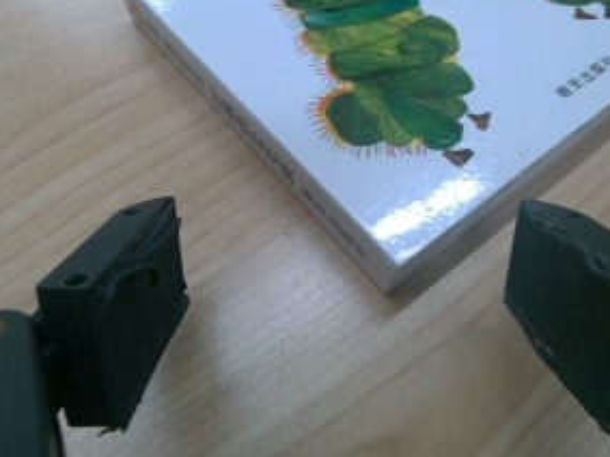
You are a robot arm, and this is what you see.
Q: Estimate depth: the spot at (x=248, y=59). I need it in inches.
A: 5.1 in.
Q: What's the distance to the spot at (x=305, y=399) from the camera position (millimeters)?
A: 102 mm.
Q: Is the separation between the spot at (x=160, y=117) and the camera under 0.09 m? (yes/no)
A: No.
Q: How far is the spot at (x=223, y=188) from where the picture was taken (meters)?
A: 0.128 m.
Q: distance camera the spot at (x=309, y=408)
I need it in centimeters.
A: 10.1 cm.
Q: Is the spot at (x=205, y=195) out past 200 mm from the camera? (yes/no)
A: No.
